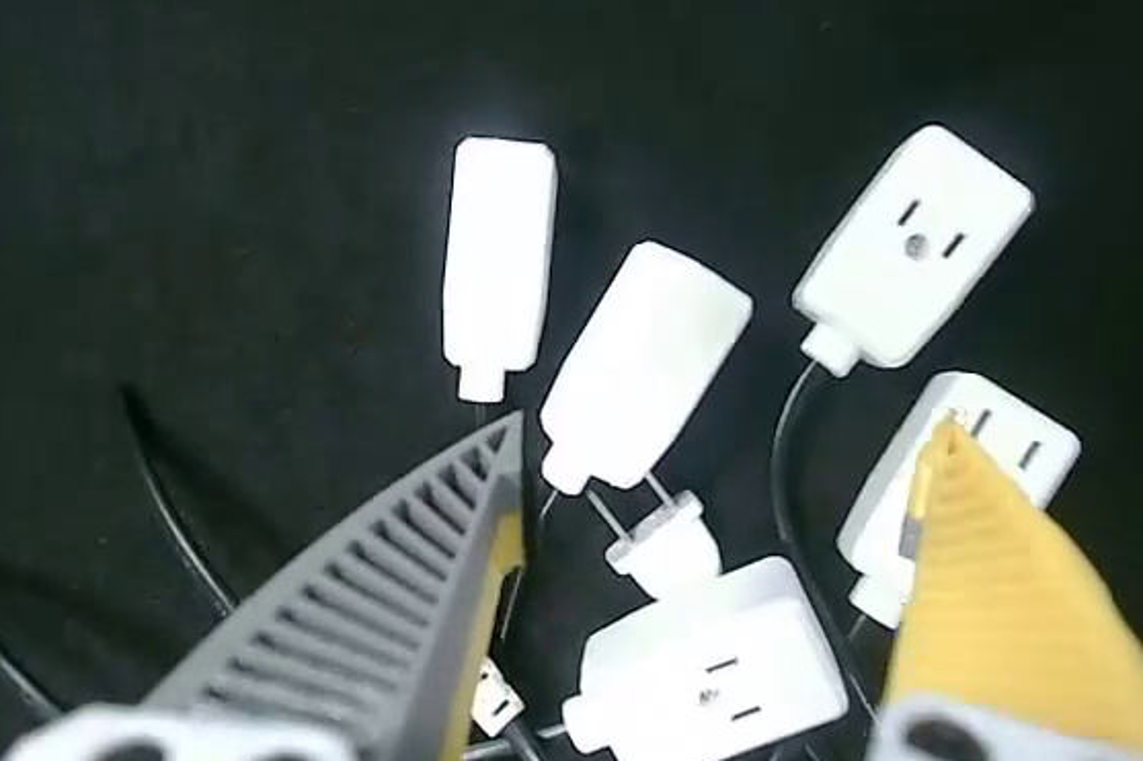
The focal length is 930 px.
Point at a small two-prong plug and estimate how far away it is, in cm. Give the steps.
Pixel: (655, 534)
Edge pixels: (607, 549), (702, 522)
Apparent size = √((702 − 607)² + (549 − 522)²) = 99 px
Physical size ≈ 2.2 cm
Depth = focal length × physical size / apparent size = 930 × 2.2 / 99 = 20.7 cm
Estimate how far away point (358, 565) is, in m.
0.098
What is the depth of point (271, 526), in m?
0.220
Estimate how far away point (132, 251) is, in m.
0.229
